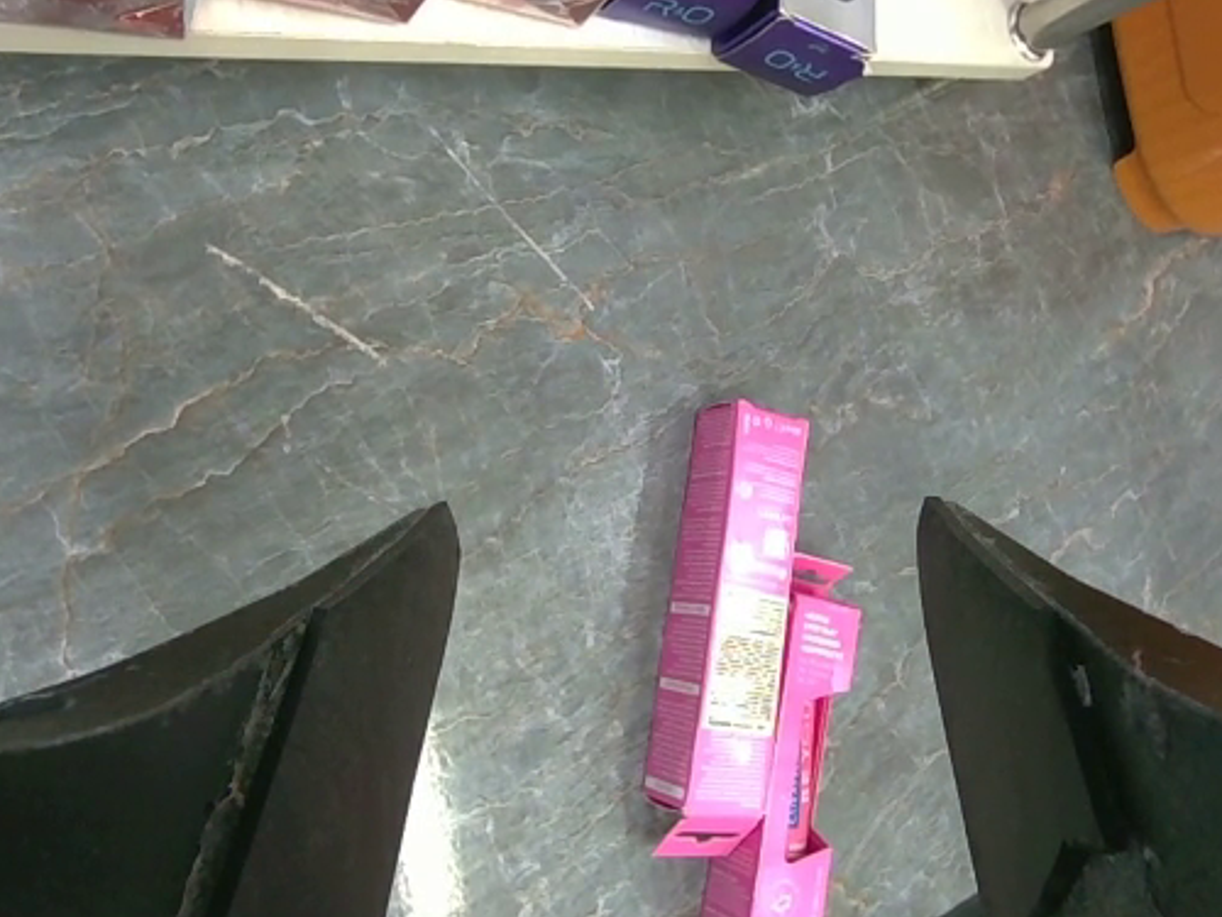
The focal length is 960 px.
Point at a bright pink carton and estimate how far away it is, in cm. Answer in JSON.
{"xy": [722, 649], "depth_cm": 36.7}
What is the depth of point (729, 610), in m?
0.37
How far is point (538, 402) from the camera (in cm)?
37.1
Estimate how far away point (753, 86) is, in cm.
45.7
